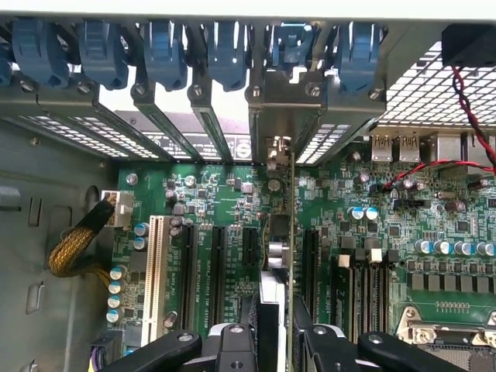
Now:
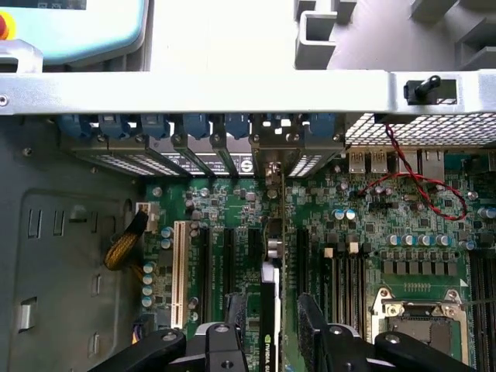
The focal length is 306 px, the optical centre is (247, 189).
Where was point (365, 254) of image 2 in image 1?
[390, 264]
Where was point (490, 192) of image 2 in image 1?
out of view
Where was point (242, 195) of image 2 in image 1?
[237, 186]
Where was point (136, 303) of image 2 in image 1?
[100, 317]
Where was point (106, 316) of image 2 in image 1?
[52, 337]
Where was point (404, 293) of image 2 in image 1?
[436, 314]
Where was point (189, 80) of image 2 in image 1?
out of view
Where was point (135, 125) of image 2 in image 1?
[78, 69]
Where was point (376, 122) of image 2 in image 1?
[446, 61]
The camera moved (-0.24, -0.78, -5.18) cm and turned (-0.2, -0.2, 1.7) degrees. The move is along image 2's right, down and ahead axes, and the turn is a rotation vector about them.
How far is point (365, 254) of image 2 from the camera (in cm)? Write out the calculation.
In image 1: (390, 264)
Lens distortion: small
Corrected for the turn = (390, 264) rotated by (0.2, 0.2, -1.7) degrees = (393, 259)
Parallax in x = 393 - 365 = 28 px
Pixels from centre = 393 - 247 = 146 px
Depth = (focal length * move right - pixels from centre * move ahead) / parallax = (306 * (-0.24) - 146 * (-5.18)) / 28 = (-73.44 - (-756.28)) / 28 = 682.84 / 28 = 24.4 cm
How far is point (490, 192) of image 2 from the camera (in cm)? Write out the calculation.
In image 1: out of view, so can't triangulate
Depth by eye ~ 25.8 cm
